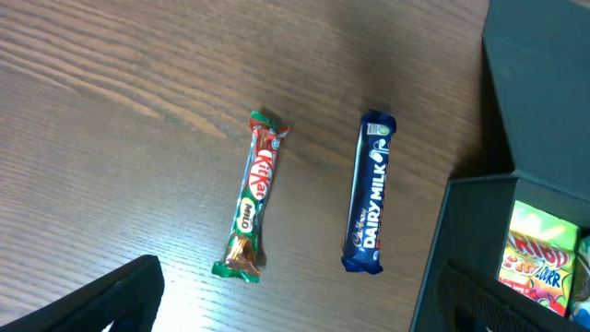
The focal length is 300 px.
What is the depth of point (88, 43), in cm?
26.8
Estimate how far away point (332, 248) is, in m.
0.276
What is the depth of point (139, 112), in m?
0.268
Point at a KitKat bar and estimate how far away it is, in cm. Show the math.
Position in the image: (253, 199)
Edge pixels: (234, 278), (273, 122)
Span in pixels = √((273 - 234)² + (278 - 122)²) = 161 px
Physical span ≈ 13.3 cm
Distance = focal length · physical span / span in pixels = 300 · 13.3 / 161 = 24.8 cm
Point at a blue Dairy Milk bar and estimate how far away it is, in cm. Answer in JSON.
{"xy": [371, 193], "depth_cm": 25.9}
